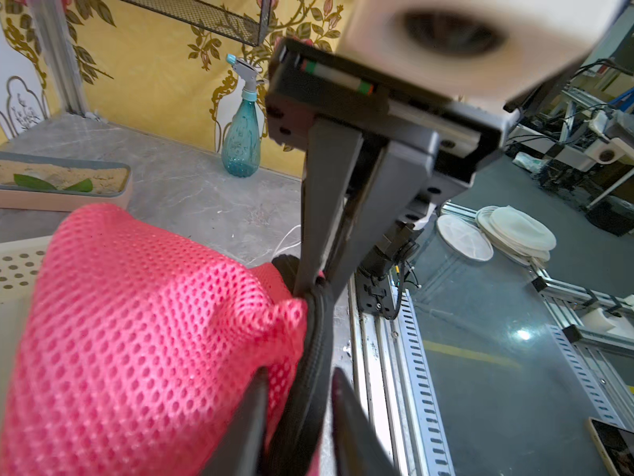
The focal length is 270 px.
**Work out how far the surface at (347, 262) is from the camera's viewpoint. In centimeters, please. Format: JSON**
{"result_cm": 11.2}

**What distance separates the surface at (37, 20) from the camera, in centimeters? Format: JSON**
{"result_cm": 50.9}

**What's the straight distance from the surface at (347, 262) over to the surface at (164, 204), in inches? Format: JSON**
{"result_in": 20.3}

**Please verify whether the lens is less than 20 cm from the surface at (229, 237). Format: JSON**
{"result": false}

